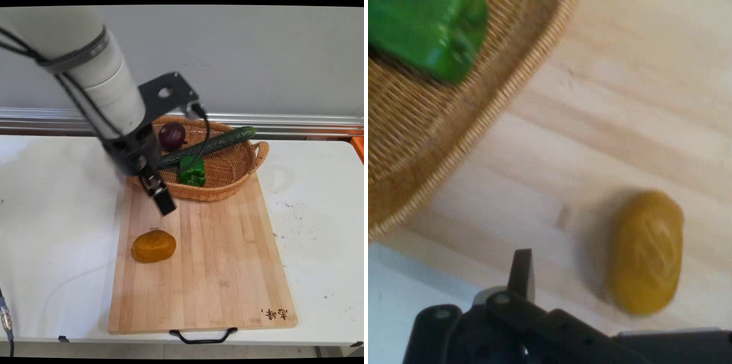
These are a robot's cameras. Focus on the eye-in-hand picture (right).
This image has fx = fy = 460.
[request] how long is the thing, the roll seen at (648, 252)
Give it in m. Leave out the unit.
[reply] 0.086
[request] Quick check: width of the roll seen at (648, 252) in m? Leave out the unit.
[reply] 0.049
